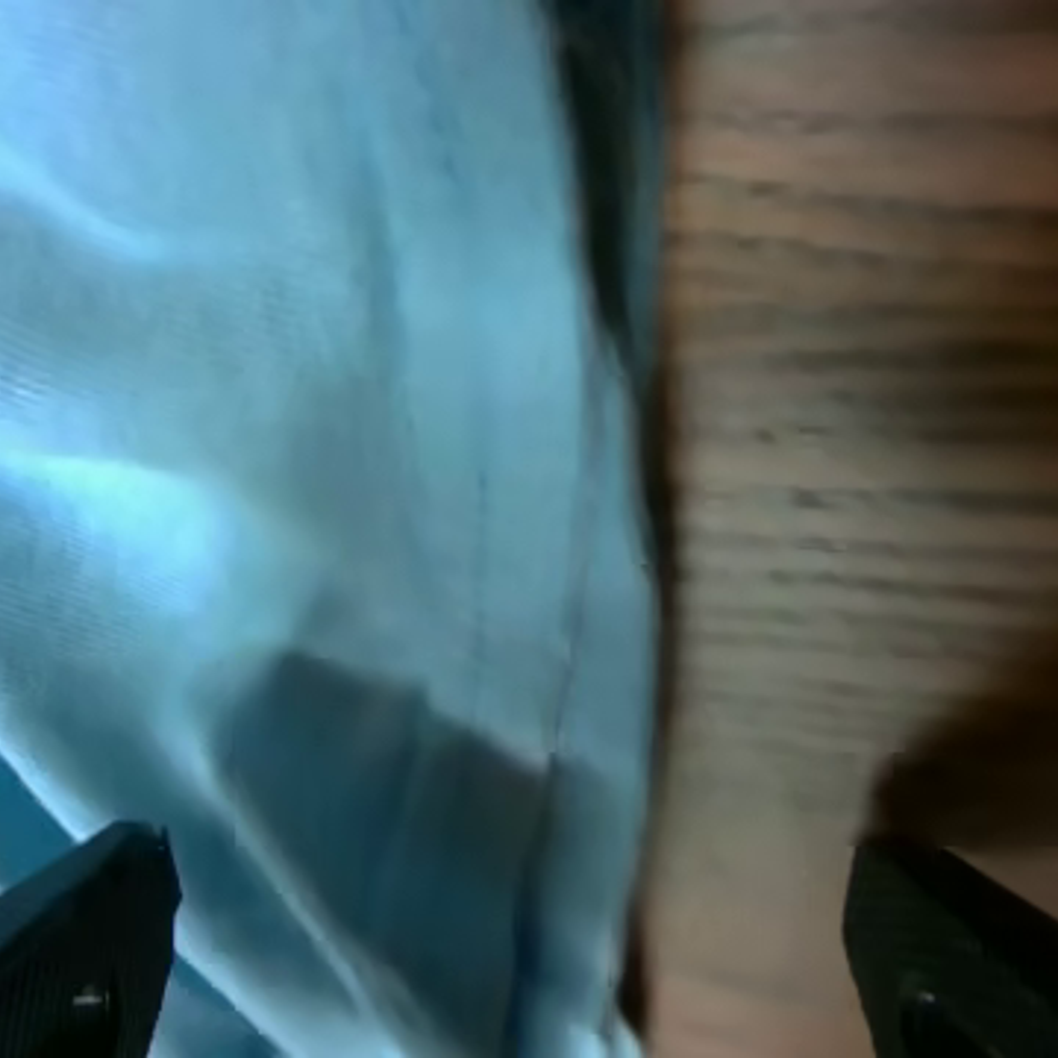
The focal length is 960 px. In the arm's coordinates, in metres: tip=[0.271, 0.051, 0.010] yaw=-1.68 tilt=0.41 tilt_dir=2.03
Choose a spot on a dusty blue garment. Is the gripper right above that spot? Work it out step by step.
Dusty blue garment: pixel (110, 515)
Where the gripper would land: (547, 778)
Gap right in the image ≈ -0.052 m
Gap up in the image ≈ 0.022 m
Image right, in the arm's axes = (cos(yaw), sin(yaw)) = (cos(-1.68), sin(-1.68)) = (-0.109, -0.994)
Image up, in the arm's axes = (-sin(yaw), cos(yaw)) = (0.994, -0.109)
Move = gap right * image right + gap up * image up = -0.052 * (-0.109, -0.994) + 0.022 * (0.994, -0.109) = (0.028, 0.049) m
New position = tip + move = (0.271, 0.051) + (0.028, 0.049) = (0.299, 0.100) m
Distance to move = sqrt(0.028^2 + 0.049^2) = 0.056 m
Lined up (within 0.02 m)? 0.056 >= 0.02, so no
